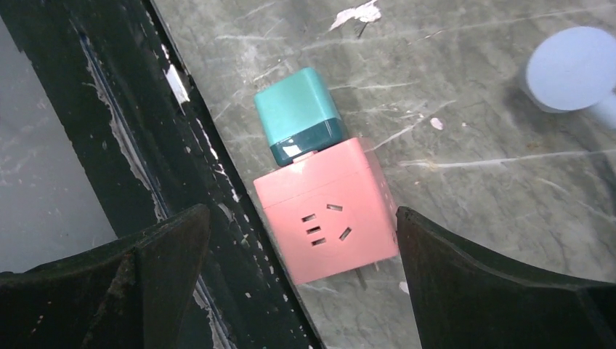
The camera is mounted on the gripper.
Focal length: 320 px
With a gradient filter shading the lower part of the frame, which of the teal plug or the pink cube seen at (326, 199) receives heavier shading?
the pink cube

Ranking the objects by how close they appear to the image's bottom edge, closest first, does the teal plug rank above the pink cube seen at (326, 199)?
no

